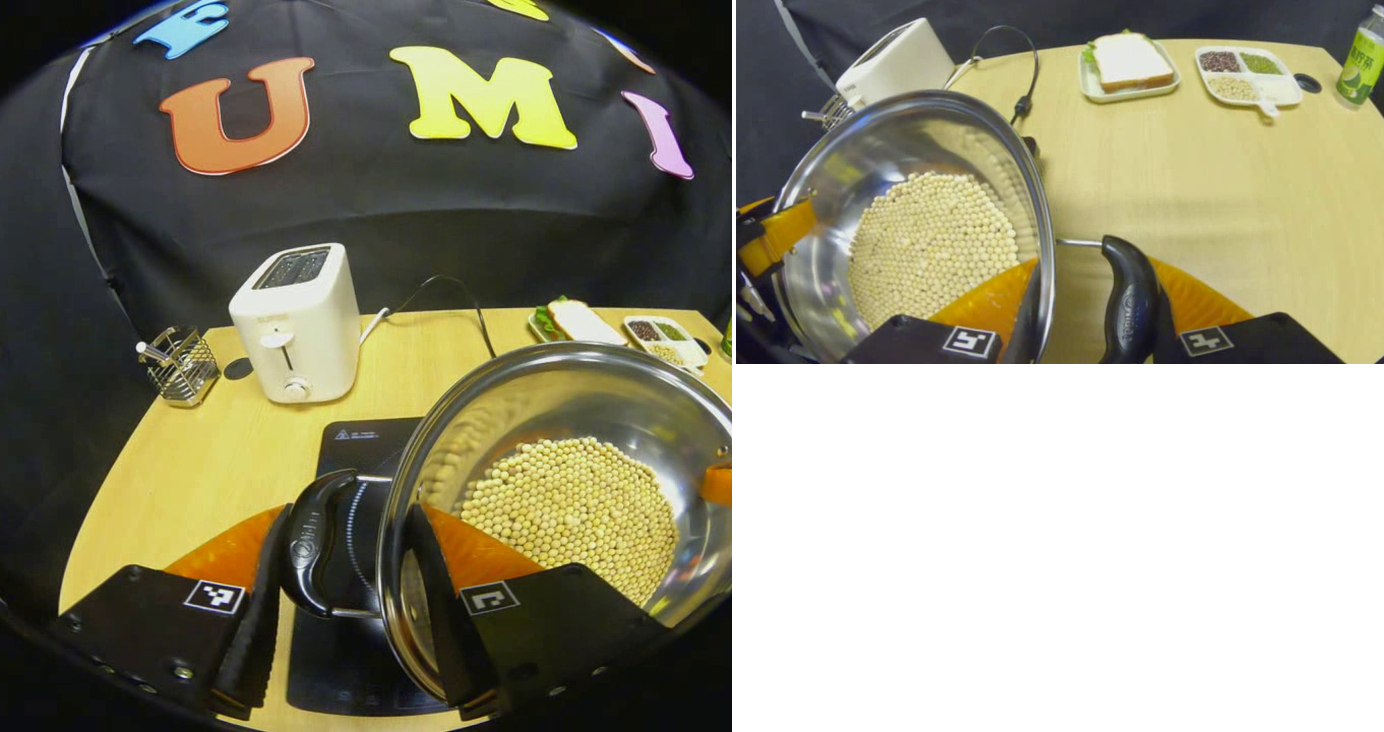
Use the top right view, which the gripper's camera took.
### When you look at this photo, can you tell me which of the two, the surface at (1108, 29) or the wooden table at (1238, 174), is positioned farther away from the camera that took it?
the surface at (1108, 29)

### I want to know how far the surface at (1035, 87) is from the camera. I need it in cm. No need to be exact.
~44 cm

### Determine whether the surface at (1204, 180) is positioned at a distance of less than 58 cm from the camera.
yes

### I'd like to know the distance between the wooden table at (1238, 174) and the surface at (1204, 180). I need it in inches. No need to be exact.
~2 in

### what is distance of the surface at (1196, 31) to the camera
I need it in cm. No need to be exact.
~50 cm

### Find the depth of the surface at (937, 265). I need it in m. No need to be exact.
~0.19 m

